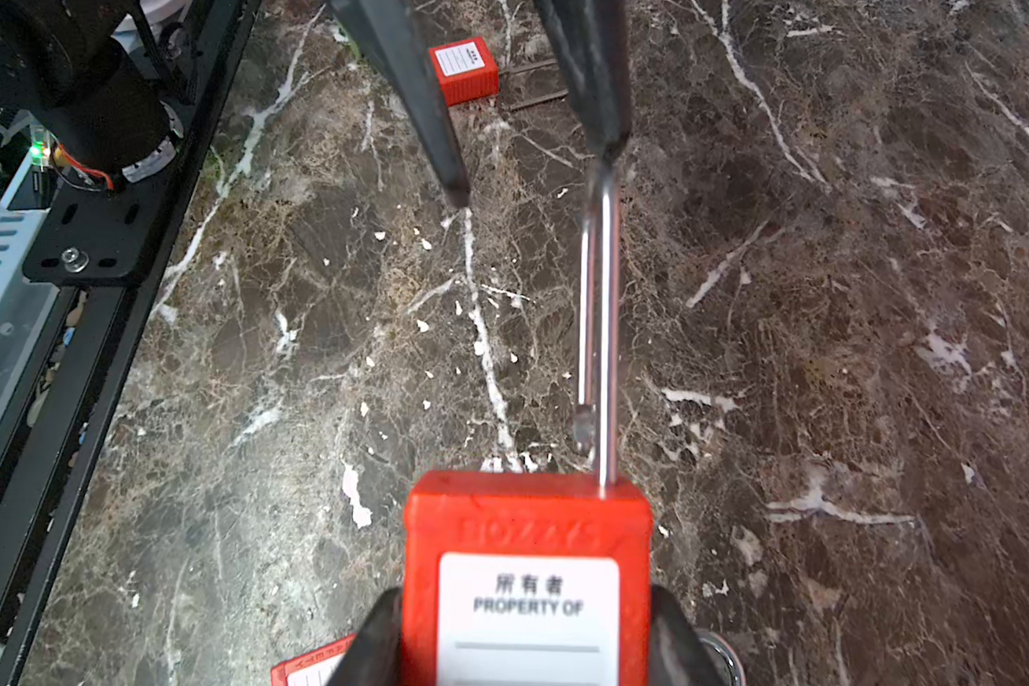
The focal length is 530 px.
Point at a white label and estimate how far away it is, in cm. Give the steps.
Location: (526, 662)
Opposite edges: (437, 661), (618, 664)
Size in pixels = √((618 − 437)² + (664 − 661)²) = 181 px
True size ≈ 2.8 cm
Depth = focal length × true size ÷ size in pixels = 530 × 2.8 ÷ 181 = 8.2 cm
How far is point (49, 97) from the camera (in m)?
0.28
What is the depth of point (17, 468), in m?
0.28
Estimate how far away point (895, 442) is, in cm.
27.7
